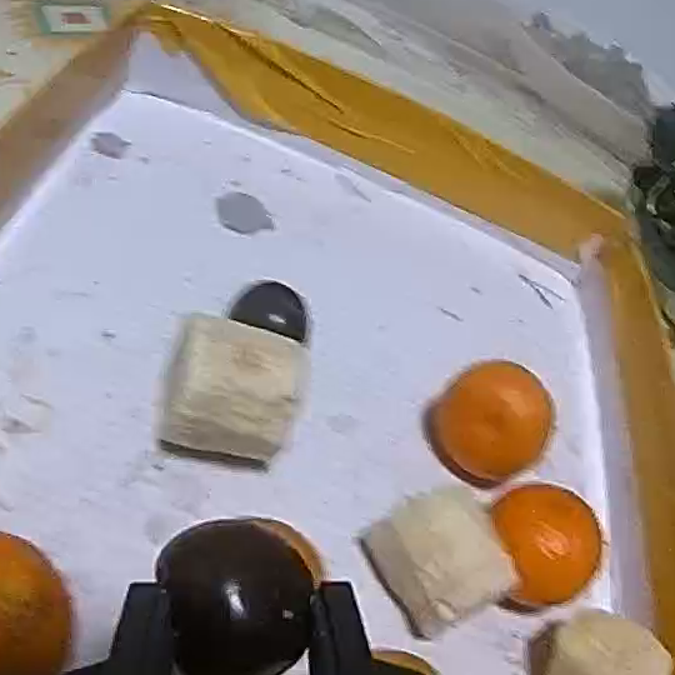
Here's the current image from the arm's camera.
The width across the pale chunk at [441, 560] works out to 3.0 centimetres.
